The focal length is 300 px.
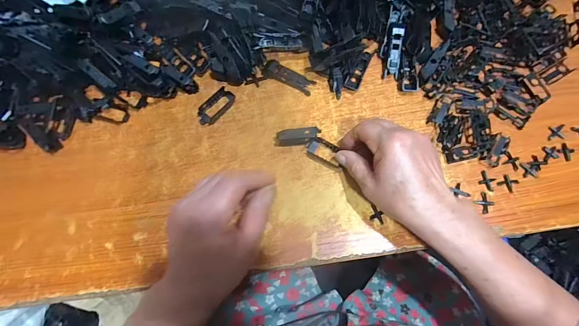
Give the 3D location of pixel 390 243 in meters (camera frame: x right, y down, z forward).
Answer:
(0.108, 0.086, 0.309)

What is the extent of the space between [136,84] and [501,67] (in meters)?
0.451

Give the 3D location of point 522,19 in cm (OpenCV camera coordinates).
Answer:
(30.6, -18.7, 37.7)

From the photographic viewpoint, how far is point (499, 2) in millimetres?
372

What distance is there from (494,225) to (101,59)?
1.578 feet

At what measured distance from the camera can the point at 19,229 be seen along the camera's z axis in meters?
0.331

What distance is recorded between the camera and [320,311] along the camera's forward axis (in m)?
0.364

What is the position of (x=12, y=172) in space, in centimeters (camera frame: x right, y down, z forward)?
(-30.9, 1.1, 34.6)

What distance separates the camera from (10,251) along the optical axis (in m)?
0.322

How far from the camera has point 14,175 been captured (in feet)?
1.129

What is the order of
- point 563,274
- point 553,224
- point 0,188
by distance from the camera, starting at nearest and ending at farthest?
point 553,224 → point 0,188 → point 563,274

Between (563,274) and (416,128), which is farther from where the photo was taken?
(563,274)

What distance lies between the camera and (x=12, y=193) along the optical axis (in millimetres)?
340

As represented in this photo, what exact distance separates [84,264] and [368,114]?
1.154 ft

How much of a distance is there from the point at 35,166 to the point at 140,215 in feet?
0.446

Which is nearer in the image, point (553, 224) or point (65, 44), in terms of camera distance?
point (553, 224)

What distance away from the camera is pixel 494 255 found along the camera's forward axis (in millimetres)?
239

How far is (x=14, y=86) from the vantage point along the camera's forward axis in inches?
14.54

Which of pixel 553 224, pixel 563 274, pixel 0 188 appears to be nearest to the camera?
pixel 553 224

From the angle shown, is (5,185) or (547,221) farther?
(5,185)

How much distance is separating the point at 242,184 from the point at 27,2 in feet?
1.199

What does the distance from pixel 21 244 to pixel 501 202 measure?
1.701 feet

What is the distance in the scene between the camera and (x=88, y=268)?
314 mm
